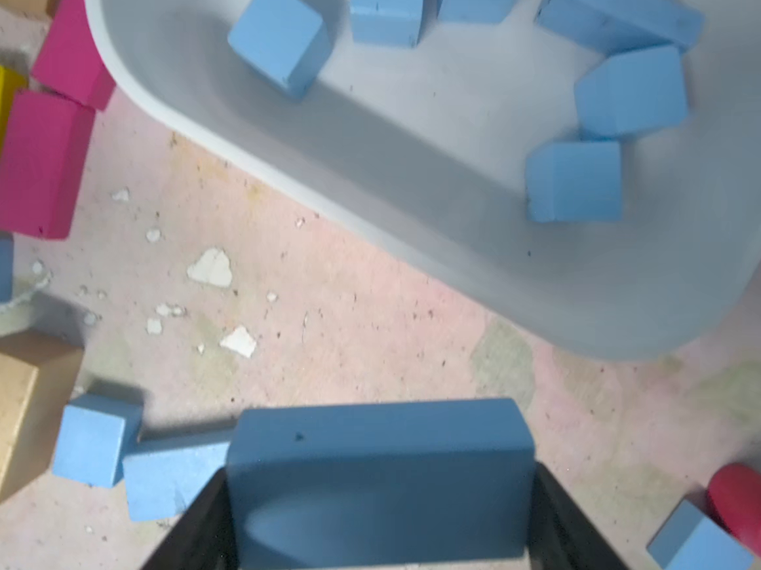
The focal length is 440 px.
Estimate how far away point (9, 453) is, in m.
0.187
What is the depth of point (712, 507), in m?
0.215
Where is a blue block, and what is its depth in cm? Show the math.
Location: (371, 484)
Opposite edges: (229, 491), (533, 478)
Span in pixels = √((533 - 229)² + (491 - 478)²) = 304 px
Actual span ≈ 5.7 cm
Depth = focal length × actual span / span in pixels = 440 × 5.7 / 304 = 8.2 cm
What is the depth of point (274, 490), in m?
0.082
